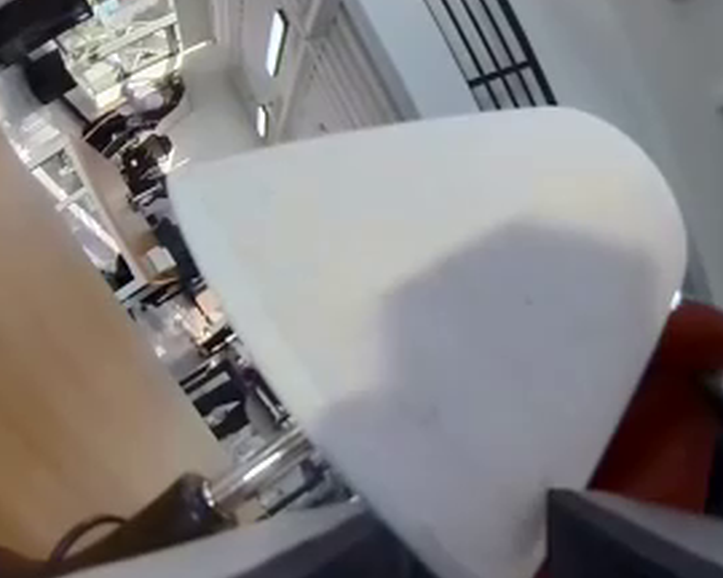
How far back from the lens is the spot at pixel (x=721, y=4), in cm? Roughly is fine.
261 cm.
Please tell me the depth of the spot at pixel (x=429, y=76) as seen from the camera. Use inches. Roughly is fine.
96 in.
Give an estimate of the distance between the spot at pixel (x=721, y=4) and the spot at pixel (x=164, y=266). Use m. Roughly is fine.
5.59 m.
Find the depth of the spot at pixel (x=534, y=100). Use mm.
2809 mm.
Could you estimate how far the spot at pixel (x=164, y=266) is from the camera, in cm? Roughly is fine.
241 cm.
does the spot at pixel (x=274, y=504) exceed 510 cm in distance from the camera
No.
